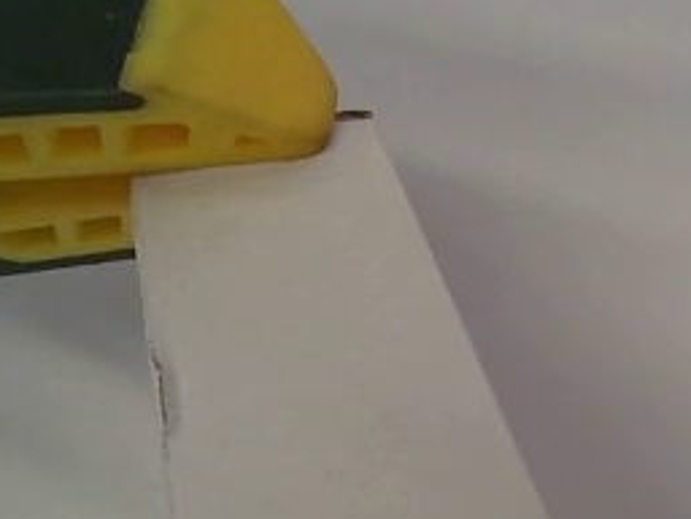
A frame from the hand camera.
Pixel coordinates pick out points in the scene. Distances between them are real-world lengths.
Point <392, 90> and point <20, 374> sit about 6.3 inches from each other.
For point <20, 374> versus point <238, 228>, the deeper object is point <20, 374>.
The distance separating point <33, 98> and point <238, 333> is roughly 1.8 inches.
